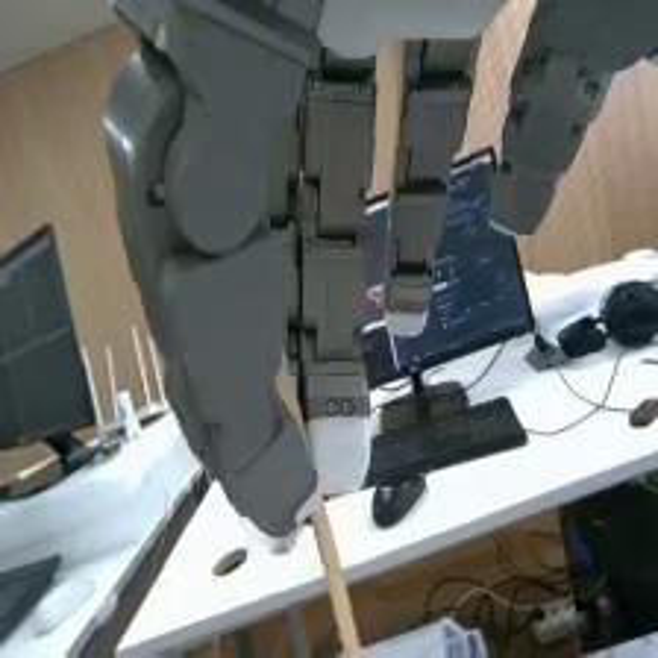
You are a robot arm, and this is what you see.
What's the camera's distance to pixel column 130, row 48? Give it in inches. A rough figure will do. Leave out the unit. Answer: 102
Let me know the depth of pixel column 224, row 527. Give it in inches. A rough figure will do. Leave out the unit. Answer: 31
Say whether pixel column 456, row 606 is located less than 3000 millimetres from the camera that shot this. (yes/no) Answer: yes
